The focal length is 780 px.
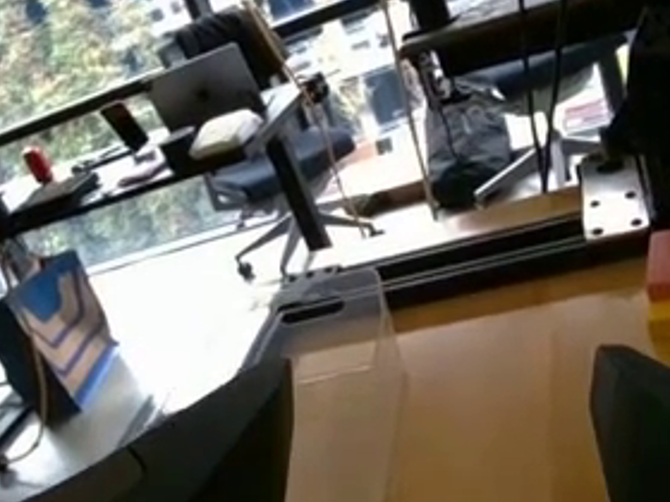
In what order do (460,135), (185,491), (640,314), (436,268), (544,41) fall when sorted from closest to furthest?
(185,491) → (640,314) → (436,268) → (544,41) → (460,135)

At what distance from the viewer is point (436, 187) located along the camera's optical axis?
2.901 meters

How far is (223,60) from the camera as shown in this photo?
2.332 metres

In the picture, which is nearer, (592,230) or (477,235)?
(592,230)

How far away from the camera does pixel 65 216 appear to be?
2124 millimetres

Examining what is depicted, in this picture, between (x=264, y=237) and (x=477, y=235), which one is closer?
(x=477, y=235)

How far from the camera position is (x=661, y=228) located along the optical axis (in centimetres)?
60.7

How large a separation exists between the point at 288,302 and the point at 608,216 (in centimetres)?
29.1

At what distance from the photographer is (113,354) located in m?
3.075

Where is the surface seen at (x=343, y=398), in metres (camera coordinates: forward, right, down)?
(0.585, 0.006, 0.111)

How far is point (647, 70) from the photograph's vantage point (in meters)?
0.550

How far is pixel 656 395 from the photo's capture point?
8.6cm

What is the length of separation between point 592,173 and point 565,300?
0.187 m

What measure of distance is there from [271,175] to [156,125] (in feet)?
1.462

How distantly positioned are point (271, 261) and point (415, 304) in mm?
2731

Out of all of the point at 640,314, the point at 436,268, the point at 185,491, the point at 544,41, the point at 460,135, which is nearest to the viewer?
the point at 185,491

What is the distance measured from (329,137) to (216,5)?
0.906m

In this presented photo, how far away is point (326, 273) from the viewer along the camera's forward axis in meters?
0.770

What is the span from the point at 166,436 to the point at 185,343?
2983mm

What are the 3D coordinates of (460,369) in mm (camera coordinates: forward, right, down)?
(567, 92, 87)

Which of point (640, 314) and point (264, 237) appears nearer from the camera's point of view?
point (640, 314)

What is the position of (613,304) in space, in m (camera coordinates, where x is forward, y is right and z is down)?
(0.565, 0.205, 0.040)

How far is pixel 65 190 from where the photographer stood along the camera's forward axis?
2241mm
